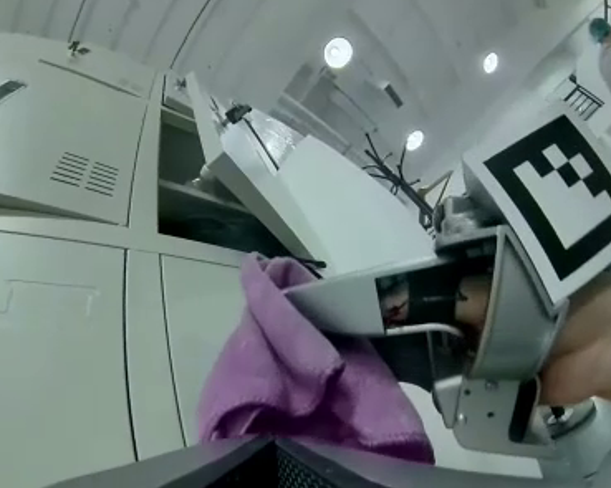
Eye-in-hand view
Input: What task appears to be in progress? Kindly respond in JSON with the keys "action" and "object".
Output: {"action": "handling at an open locker", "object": "purple cloth"}
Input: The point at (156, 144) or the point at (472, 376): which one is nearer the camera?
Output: point at (472, 376)
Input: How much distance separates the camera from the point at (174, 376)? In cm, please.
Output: 14.0
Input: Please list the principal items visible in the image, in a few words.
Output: Lockers, purple cloth, gripper device, square marker, ceiling lights
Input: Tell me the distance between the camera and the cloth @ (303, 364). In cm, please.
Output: 10.2
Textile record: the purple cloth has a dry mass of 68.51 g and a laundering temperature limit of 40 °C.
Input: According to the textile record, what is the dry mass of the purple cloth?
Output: The dry mass of the purple cloth is 68.51 g.
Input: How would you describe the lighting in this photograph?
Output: The scene is lit by several bright, round ceiling lights.
